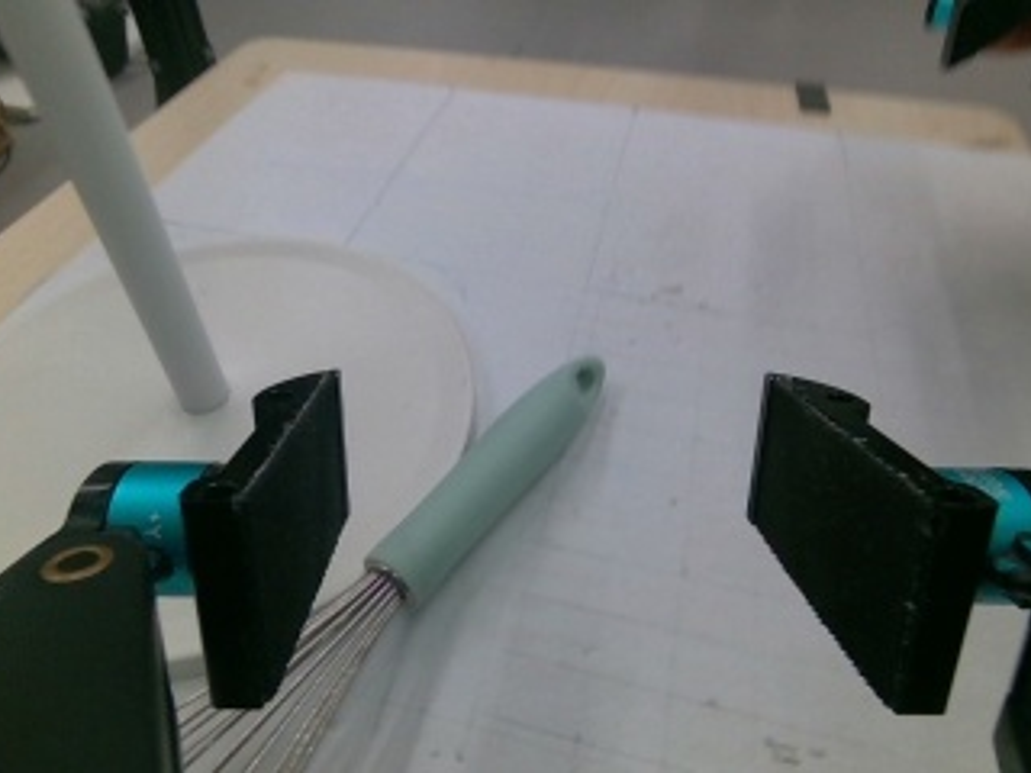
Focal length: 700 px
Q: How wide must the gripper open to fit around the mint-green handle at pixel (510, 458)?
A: approximately 24 millimeters
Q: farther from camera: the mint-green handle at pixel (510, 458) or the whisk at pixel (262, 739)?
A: the mint-green handle
